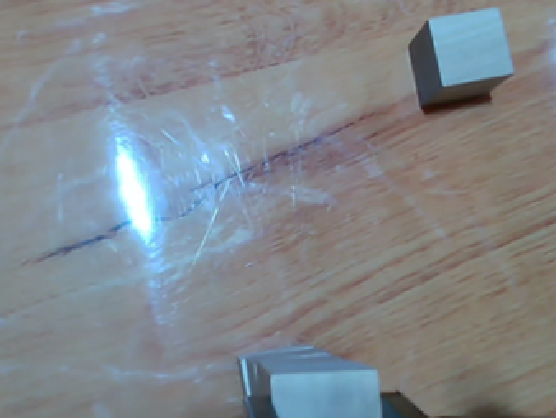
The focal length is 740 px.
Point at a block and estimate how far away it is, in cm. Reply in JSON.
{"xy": [459, 46], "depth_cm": 30.6}
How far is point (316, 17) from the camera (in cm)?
33.7
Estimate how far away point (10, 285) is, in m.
0.323
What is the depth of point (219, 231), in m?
0.328
